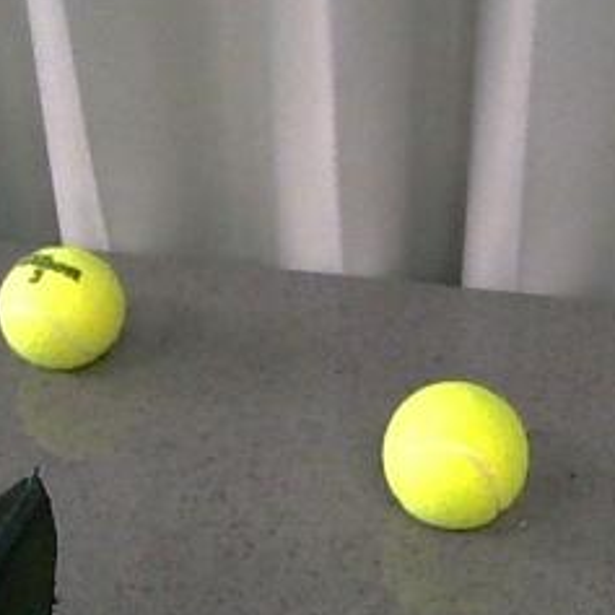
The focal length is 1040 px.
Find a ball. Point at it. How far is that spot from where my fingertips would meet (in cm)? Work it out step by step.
Where the fingertips would meet: at (466, 514), depth: about 10.0 cm
Ball: at (455, 445), depth: about 45.4 cm
Forward = object depth - fingertip depth = 45.4 - 10.0 = 35.4 cm
Right of the fingertips: about 2.3 cm
Down from the fingertips: about 4.9 cm
Total distance = sqrt(forward^2 + right^2 + down^2) = sqrt(35.4^2 + 2.3^2 + 4.9^2) = 35.8 cm
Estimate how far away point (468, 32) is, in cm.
61.3
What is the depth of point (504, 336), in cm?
62.7
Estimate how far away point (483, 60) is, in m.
0.607
